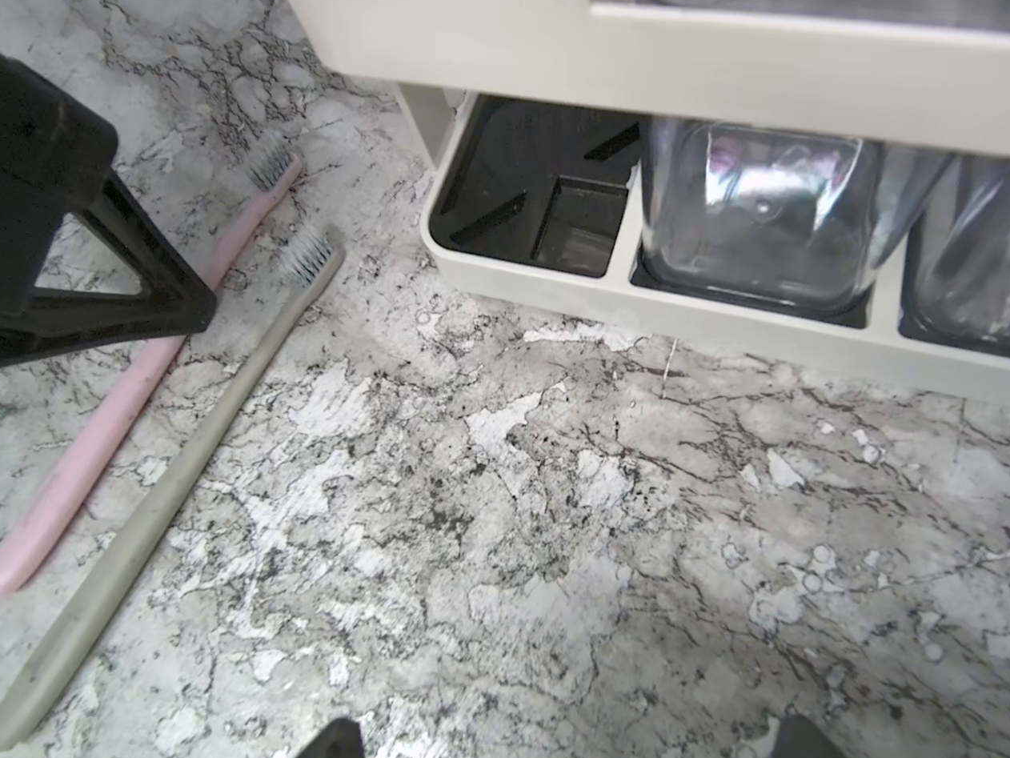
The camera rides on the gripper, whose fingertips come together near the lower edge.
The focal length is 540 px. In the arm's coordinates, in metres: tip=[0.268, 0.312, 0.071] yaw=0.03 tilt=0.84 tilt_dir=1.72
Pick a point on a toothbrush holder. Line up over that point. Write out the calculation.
Toothbrush holder: at (820, 66)
Going straight down, the gripper lands at: (599, 724)
Gap right in the image ≈ 0.046 m
Gap up in the image ≈ 0.100 m
Image right, in the arm's axes = (cos(yaw), sin(yaw)) = (cos(0.03), sin(0.03)) = (1.000, 0.030)
Image up, in the arm's axes = (-sin(yaw), cos(yaw)) = (-0.030, 1.000)
Move = gap right * image right + gap up * image up = 0.046 * (1.000, 0.030) + 0.100 * (-0.030, 1.000) = (0.043, 0.101) m
New position = tip + move = (0.268, 0.312) + (0.043, 0.101) = (0.311, 0.413) m
Distance to move = sqrt(0.043^2 + 0.101^2) = 0.110 m
Lined up before moving (within 0.02 m)? 0.110 >= 0.02, so no
